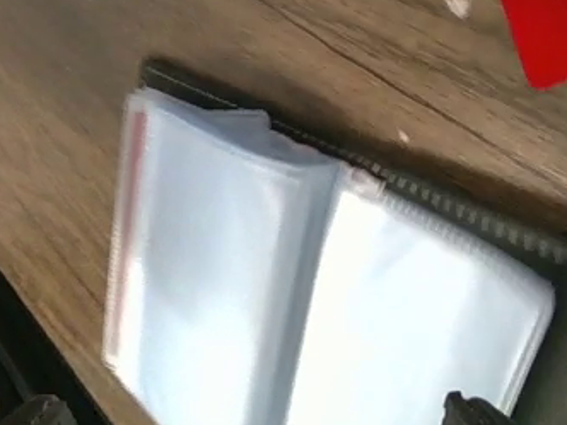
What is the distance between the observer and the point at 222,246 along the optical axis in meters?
0.17

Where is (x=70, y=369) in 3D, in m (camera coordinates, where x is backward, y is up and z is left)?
(-0.299, -0.071, 0.097)

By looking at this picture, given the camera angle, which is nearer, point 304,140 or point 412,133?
point 412,133

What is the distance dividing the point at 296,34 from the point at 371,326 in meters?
0.07

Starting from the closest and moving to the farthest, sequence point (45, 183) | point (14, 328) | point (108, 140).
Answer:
point (108, 140) < point (45, 183) < point (14, 328)

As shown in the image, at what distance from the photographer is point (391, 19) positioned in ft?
0.49

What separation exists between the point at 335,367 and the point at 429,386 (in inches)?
1.06

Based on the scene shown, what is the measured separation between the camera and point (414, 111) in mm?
149

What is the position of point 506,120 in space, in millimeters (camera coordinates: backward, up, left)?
(-134, 18, -44)

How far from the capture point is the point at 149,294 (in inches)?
7.80

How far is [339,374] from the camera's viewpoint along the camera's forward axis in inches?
6.34

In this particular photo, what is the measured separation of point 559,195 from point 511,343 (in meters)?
0.03

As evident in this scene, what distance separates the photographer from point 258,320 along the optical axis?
0.567ft

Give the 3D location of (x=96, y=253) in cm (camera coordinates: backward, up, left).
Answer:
(-25.4, -1.6, 7.2)

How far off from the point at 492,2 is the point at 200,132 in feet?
0.25

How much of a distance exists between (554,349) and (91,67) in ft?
0.58

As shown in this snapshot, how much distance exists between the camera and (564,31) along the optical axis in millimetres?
122

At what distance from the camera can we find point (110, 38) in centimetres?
22.4

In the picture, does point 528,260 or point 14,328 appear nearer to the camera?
point 528,260

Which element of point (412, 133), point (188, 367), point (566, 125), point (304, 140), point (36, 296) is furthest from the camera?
point (36, 296)

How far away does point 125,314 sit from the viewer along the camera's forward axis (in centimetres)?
21.0

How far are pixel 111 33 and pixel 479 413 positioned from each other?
0.18 meters

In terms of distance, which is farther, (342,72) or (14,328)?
(14,328)
